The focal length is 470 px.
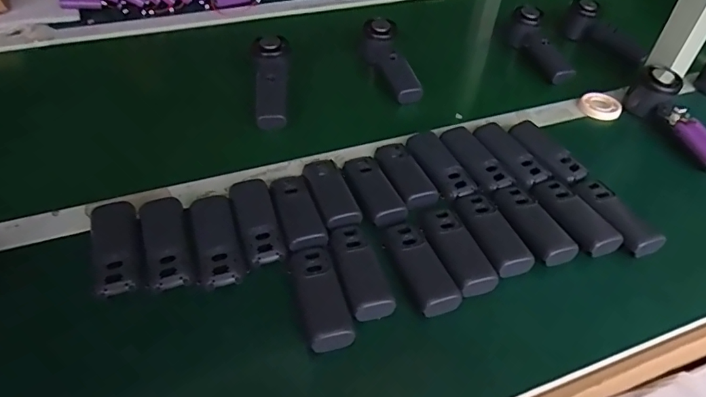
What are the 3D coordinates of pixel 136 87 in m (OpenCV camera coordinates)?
(-0.496, -0.254, 1.075)

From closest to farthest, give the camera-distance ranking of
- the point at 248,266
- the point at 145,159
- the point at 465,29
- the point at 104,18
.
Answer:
the point at 248,266 → the point at 104,18 → the point at 465,29 → the point at 145,159

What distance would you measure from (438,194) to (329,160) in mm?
135

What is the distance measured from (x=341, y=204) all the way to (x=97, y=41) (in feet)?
2.00

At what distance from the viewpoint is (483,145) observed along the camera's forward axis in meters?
0.58

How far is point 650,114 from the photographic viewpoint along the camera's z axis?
0.64m

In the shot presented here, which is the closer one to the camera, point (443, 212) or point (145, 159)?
point (443, 212)

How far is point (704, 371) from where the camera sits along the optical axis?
479 mm

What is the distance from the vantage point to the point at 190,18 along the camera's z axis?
83.3 centimetres

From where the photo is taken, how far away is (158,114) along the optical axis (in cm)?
122.2

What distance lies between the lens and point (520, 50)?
781 mm

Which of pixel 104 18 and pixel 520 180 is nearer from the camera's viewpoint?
pixel 520 180

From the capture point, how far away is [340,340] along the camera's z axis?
397mm

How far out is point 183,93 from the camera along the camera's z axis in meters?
1.18

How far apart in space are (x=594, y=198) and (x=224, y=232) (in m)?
0.41

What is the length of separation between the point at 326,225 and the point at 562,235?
0.791 ft

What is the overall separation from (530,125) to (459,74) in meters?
0.52

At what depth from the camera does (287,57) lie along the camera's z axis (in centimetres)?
66.9

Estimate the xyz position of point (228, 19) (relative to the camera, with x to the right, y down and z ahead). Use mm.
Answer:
(-226, -327, 855)

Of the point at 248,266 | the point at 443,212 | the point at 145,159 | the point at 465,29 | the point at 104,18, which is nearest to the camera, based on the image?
the point at 248,266

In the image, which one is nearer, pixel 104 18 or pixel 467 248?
pixel 467 248

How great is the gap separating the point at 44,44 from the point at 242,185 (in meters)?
0.53

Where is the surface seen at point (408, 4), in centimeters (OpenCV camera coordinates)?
(11.2, -38.6, 93.6)
